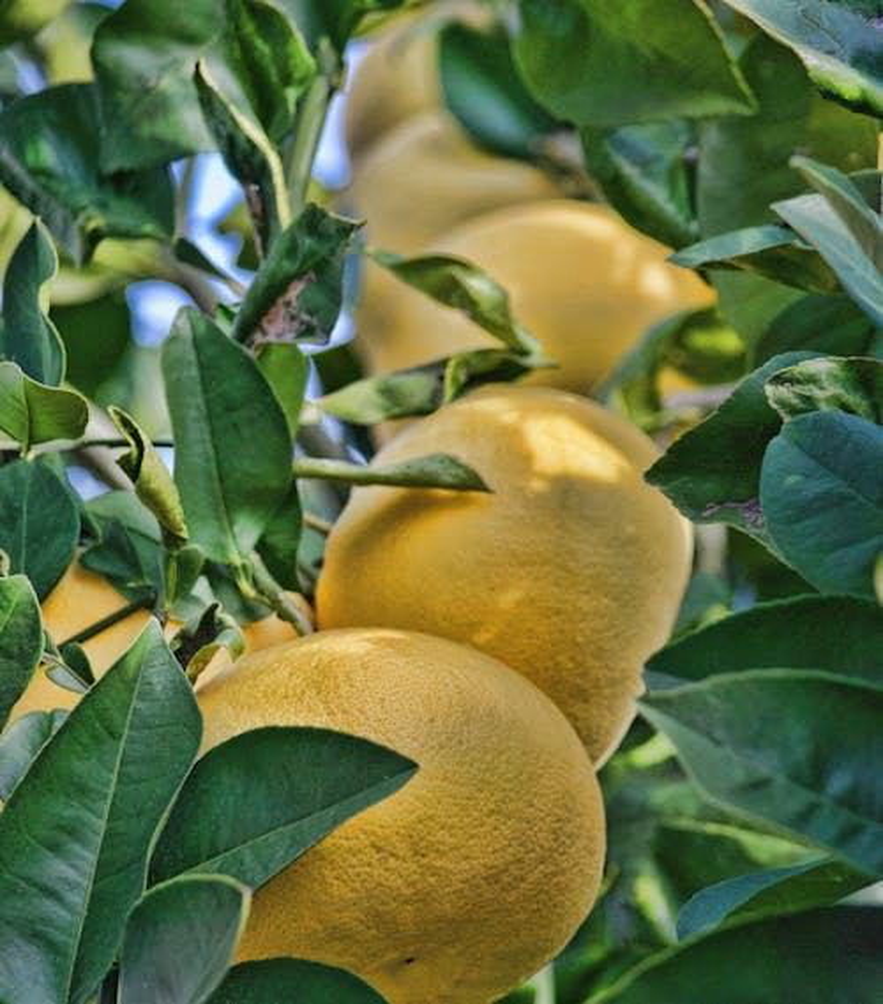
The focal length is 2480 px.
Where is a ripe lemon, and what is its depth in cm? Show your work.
Location: (525, 551)
Edges: (355, 491), (677, 611)
Apparent size = sqrt((677 - 355)^2 + (611 - 491)^2) = 344 px
Real size ≈ 8.4 cm
Distance = focal length * real size / apparent size = 2480 * 8.4 / 344 = 60.6 cm
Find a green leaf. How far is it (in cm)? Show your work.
Location: (271, 801)
Edges: (154, 854), (391, 752)
Apparent size = sqrt((391 - 154)^2 + (854 - 752)^2) = 258 px
Real size ≈ 5.2 cm
Distance = focal length * real size / apparent size = 2480 * 5.2 / 258 = 50.0 cm
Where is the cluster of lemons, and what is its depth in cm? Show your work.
Location: (461, 581)
Edges: (419, 997), (433, 37)
Apparent size = sqrt((433 - 419)^2 + (997 - 37)^2) = 960 px
Real size ≈ 23.3 cm
Distance = focal length * real size / apparent size = 2480 * 23.3 / 960 = 60.2 cm
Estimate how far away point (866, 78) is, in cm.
52.5
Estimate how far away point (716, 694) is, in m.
0.44
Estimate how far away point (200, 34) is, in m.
0.67
